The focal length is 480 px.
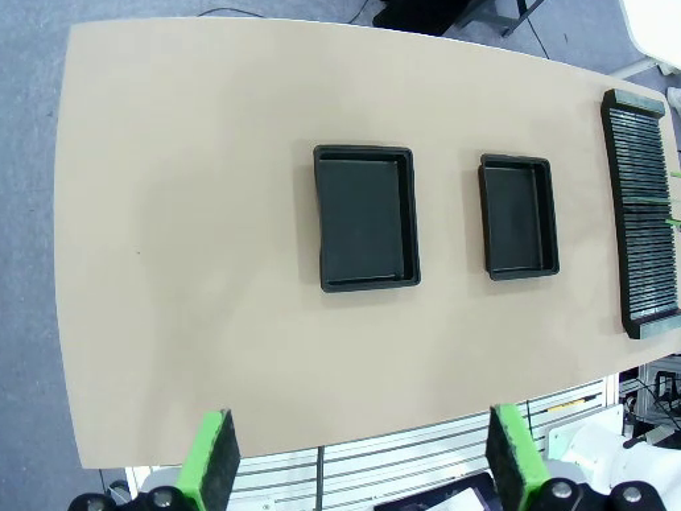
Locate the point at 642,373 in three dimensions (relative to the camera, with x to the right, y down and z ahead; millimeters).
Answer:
(1394, 538, 1846)

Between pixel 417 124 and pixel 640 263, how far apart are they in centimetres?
52.0

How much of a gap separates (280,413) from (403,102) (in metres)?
0.473

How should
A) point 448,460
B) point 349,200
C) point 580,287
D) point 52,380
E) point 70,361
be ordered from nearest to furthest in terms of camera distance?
point 70,361 → point 349,200 → point 580,287 → point 448,460 → point 52,380

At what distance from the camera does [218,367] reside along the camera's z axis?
0.580 m

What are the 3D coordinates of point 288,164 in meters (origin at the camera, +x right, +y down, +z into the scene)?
(-0.069, -0.120, 0.618)

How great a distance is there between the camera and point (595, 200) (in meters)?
0.785

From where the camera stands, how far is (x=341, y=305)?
0.632m

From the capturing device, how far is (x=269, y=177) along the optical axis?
610 mm

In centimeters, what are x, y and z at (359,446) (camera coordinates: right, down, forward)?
(3.1, 33.2, 78.0)

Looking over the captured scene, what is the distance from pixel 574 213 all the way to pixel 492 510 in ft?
1.853

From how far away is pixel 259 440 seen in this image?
0.591 metres

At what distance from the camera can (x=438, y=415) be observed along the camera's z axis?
0.671 metres

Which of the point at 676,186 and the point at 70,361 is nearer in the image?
the point at 70,361

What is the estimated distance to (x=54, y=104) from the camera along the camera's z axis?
4.170 feet

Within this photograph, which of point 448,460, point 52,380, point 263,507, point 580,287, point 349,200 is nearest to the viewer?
point 349,200

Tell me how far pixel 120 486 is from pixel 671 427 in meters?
2.243

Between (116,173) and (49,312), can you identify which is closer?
(116,173)

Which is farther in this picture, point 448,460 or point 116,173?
point 448,460

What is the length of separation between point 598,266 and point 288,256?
1.849 ft

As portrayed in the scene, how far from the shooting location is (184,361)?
56.8 centimetres

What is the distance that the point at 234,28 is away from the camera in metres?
0.601

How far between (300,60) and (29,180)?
1.094m
